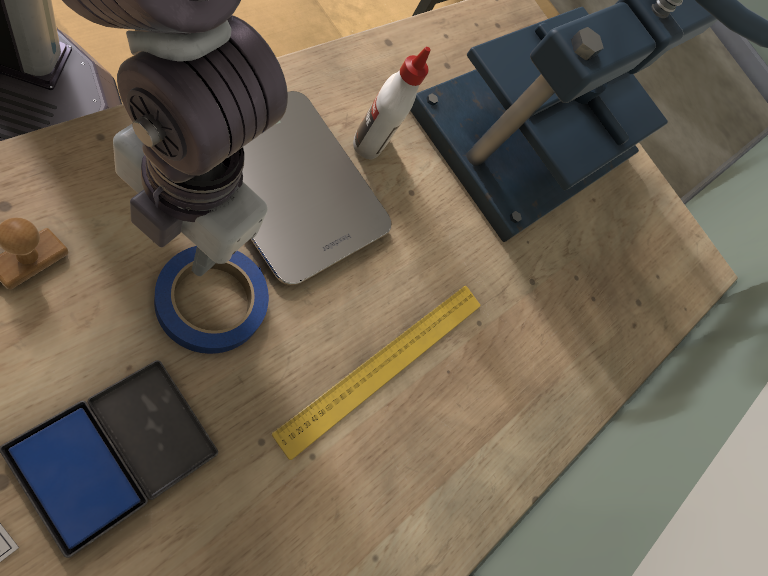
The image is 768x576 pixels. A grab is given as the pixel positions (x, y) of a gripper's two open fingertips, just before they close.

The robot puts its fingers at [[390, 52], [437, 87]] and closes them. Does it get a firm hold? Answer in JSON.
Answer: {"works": true}

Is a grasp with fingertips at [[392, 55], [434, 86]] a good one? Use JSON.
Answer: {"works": true}

